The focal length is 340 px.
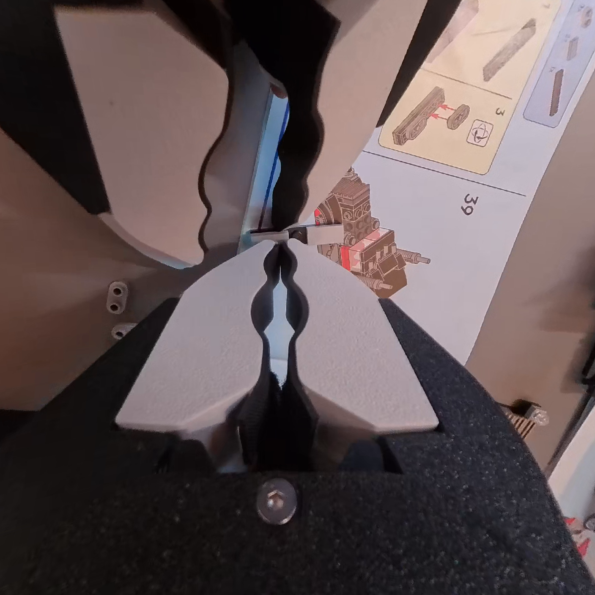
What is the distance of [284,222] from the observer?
130 mm

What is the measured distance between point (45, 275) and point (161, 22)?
0.442 ft

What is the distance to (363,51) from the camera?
0.072 meters

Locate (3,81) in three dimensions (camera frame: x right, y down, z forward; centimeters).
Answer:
(-4.0, -2.9, 4.1)

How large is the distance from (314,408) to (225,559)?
0.030 metres

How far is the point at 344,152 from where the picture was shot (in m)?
0.102

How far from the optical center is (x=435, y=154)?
0.145m

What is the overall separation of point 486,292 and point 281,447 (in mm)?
135

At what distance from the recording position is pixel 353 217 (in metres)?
0.151

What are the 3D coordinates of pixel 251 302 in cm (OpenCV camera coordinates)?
(-1.3, 0.1, 9.4)

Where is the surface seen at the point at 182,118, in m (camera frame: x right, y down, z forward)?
(-0.022, -0.034, 0.061)

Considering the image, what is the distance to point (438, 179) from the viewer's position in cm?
15.0

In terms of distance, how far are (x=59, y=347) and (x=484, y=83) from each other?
0.219m

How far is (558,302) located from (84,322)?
0.238m

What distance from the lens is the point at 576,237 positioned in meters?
0.172

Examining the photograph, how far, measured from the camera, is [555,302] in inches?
7.38

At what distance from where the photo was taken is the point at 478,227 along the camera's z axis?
0.532 feet
